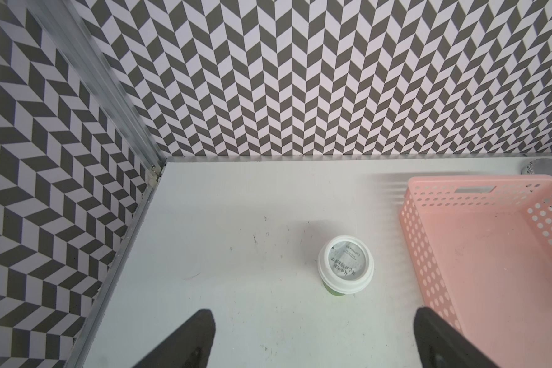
<question>Advance the TCP 0.06 metres along its approach direction: would it remain short of the yogurt tub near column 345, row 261? (Y/N)</question>
<answer>Y</answer>
<question>lateral delta fingertips to the yogurt tub
Answer in metres.</question>
<answer>0.058 to the right</answer>
